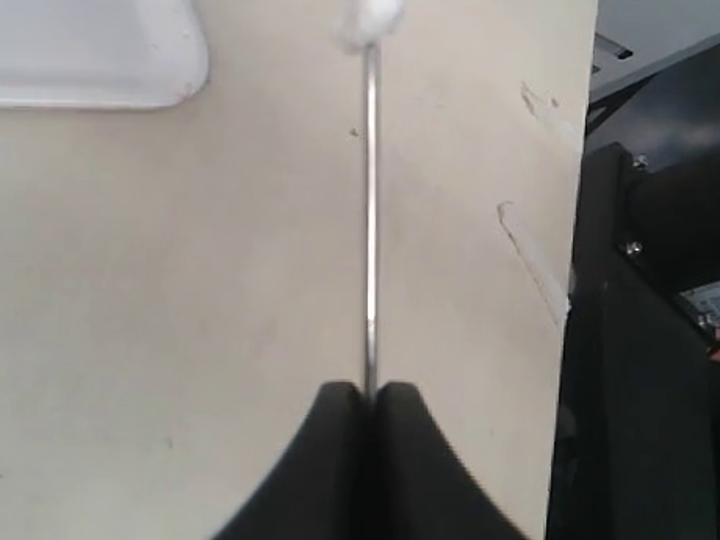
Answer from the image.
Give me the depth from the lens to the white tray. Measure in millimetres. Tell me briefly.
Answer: It's roughly 253 millimeters from the lens.
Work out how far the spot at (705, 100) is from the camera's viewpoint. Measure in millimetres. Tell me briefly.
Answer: 3258 millimeters.
